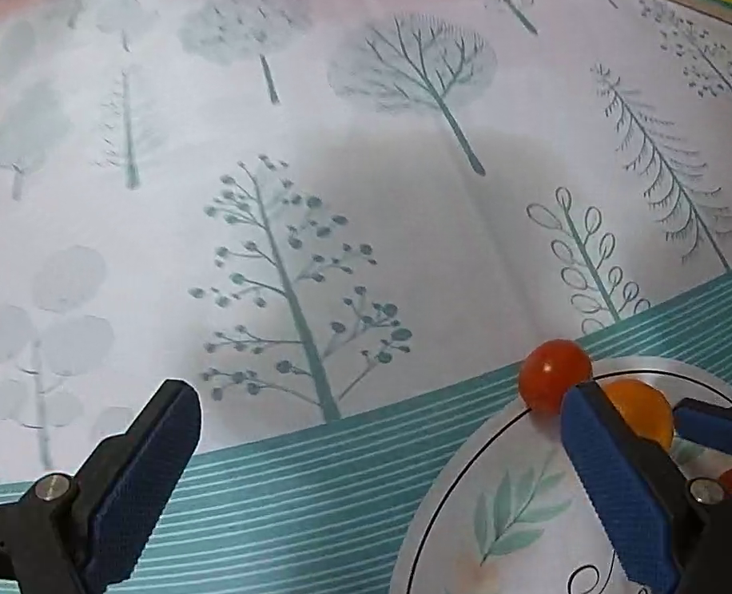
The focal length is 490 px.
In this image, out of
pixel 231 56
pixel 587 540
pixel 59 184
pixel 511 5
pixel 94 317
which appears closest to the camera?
pixel 587 540

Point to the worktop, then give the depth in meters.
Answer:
[378,113], 0.236 meters

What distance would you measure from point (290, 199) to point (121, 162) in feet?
0.319

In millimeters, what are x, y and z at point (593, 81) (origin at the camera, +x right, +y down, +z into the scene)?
(135, -125, 248)

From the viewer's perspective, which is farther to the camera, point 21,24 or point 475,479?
point 21,24

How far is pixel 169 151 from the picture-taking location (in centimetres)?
22.8

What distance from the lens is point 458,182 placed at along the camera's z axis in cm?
22.1

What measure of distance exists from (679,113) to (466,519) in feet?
0.850

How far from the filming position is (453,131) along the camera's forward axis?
232 mm

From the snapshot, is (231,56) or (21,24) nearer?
(231,56)

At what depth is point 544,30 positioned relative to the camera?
10.43 inches

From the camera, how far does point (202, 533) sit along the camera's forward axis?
165mm

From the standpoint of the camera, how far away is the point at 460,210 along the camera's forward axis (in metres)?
0.215

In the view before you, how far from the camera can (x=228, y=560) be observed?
0.529 ft

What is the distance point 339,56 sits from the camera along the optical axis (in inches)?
9.92

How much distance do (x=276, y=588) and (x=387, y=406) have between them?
8.3 centimetres

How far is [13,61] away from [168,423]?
340 mm

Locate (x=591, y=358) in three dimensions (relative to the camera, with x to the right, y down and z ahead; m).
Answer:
(0.094, 0.027, 0.190)
